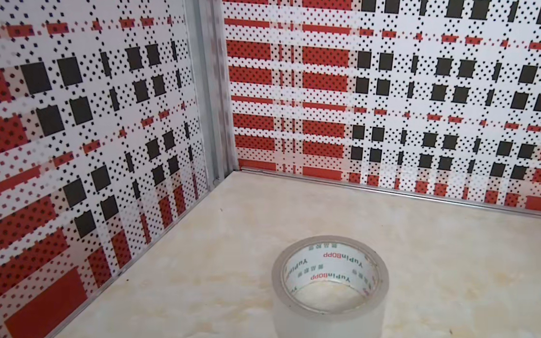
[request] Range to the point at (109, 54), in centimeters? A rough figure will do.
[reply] approximately 38 cm
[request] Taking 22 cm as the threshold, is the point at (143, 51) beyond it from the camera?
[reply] yes
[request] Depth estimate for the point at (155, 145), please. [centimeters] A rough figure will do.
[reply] approximately 45 cm
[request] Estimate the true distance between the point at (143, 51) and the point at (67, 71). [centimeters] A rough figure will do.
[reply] approximately 10 cm
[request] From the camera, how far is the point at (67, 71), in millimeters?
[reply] approximately 340 mm
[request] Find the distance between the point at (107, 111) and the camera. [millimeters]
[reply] approximately 382 mm
